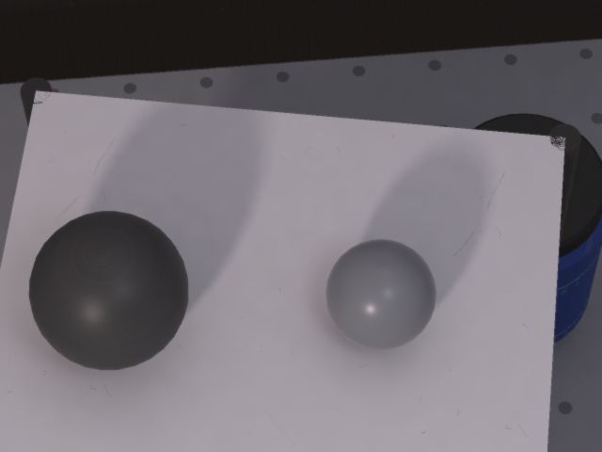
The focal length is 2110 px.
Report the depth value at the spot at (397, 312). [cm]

74.2 centimetres

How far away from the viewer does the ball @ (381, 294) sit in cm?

74.0 centimetres

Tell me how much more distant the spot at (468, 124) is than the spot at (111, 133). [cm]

40.7 centimetres

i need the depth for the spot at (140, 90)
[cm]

123.7 centimetres

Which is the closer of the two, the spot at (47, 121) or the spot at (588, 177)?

The spot at (47, 121)

